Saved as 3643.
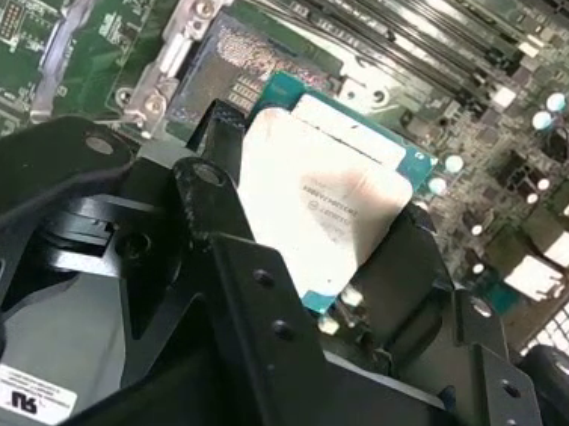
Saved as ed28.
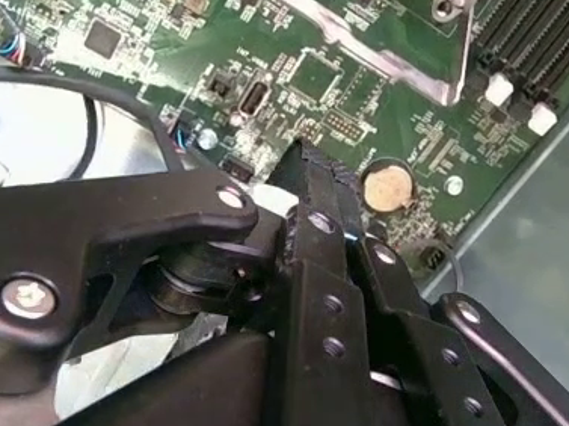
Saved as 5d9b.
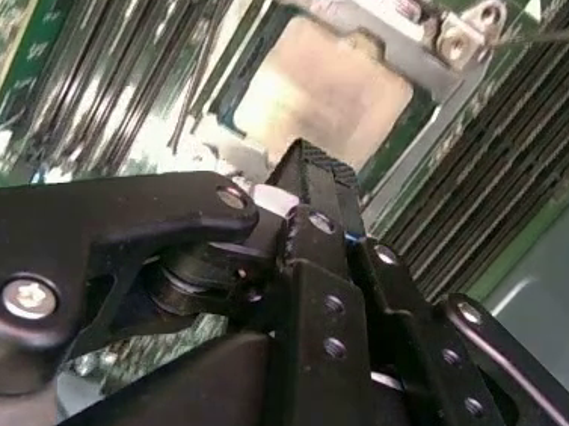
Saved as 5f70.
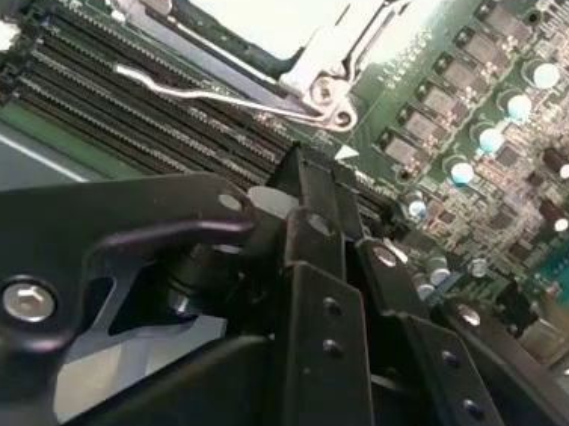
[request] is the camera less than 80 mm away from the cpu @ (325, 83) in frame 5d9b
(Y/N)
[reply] N.
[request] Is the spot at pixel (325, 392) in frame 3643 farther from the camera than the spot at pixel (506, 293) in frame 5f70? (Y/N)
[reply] N.
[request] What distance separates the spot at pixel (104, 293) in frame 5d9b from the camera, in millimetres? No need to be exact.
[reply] 97
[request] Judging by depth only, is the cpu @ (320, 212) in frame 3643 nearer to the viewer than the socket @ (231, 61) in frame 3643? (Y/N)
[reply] Y.
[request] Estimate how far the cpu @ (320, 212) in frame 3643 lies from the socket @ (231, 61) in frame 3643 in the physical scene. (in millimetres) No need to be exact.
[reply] 123
